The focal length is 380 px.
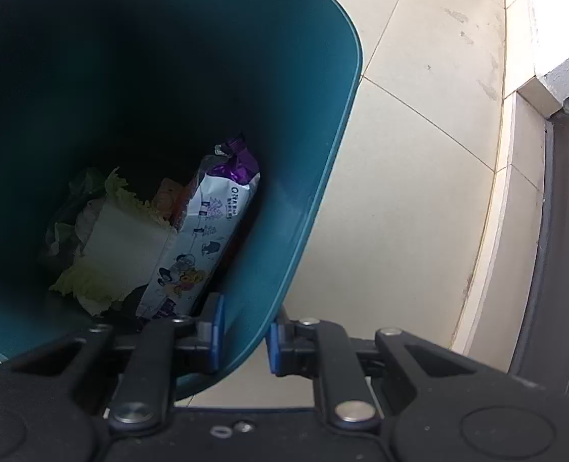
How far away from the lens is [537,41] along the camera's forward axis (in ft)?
1.837

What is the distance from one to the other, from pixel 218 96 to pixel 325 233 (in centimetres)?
22.3

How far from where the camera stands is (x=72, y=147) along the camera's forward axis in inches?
11.53

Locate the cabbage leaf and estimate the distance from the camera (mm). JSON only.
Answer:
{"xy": [118, 248], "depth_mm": 335}

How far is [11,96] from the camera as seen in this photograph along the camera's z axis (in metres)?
0.198

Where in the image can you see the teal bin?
[304, 84]

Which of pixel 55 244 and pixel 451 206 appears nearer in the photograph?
pixel 55 244

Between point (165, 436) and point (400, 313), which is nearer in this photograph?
point (165, 436)

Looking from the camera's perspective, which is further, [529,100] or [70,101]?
[529,100]

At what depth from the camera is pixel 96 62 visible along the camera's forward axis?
9.53 inches

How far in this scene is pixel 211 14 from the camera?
180mm

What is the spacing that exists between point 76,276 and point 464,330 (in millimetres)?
461

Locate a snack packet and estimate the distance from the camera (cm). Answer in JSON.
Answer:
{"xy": [210, 225], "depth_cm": 28.4}

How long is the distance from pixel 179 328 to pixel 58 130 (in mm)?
256

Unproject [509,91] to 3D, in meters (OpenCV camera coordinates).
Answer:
(0.435, -0.259, 0.586)

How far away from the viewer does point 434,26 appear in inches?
23.88

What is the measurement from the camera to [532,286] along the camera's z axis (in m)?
0.462

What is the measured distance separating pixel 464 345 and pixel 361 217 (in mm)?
215

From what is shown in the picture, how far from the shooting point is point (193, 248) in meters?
0.290

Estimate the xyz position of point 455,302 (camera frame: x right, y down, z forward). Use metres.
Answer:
(0.233, 0.098, 0.466)
